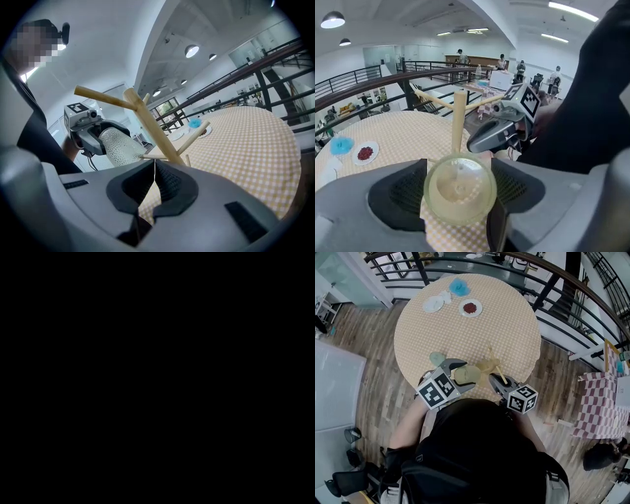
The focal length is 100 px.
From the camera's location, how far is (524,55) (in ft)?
13.743

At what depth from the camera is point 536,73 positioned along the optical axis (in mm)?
4432

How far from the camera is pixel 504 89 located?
137.1cm

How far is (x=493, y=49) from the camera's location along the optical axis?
4658mm

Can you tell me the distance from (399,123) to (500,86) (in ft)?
4.528

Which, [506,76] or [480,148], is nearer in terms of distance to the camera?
[480,148]

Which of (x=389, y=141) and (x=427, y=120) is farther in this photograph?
(x=427, y=120)

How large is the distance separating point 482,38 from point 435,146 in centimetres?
668.9

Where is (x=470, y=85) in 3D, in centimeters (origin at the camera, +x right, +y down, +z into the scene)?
(-1.8, -64.2, 144.2)

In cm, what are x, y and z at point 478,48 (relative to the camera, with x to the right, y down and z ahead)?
(49.5, -477.6, 486.1)

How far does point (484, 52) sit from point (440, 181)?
21.871 feet

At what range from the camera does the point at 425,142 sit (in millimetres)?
467

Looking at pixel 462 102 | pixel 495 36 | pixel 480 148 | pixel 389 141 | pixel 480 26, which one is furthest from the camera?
pixel 495 36

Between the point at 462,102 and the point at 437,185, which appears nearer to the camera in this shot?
the point at 437,185

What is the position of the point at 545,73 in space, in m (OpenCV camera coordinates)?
(4.033, -2.657, 4.192)

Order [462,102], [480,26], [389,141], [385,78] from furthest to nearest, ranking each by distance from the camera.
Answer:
[480,26], [385,78], [389,141], [462,102]

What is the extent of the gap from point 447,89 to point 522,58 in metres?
4.487

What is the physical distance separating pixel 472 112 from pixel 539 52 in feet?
17.146

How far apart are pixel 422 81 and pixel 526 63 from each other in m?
5.685

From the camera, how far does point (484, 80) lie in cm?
180.8

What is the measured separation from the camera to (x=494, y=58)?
4.986 meters

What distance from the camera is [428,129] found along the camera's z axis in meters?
0.543

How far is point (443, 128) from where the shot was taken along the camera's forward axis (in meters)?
0.575
